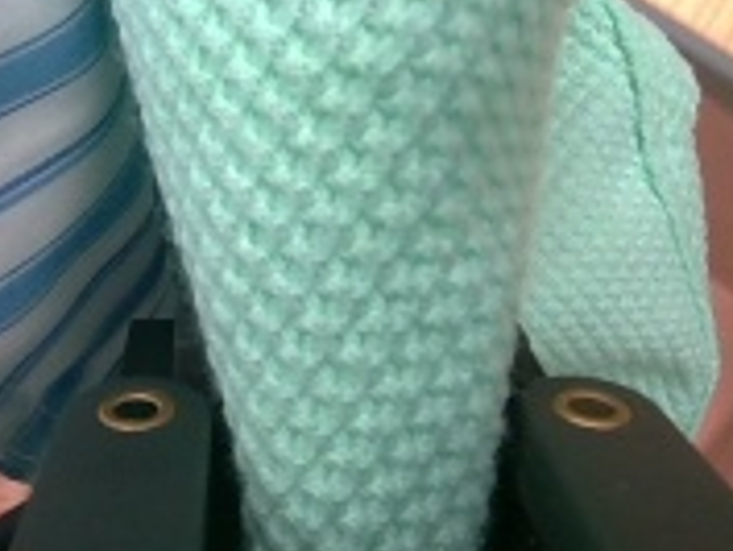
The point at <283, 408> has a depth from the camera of 7 cm.
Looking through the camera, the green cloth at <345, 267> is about 7 cm away.
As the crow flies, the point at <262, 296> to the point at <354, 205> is 1 cm.
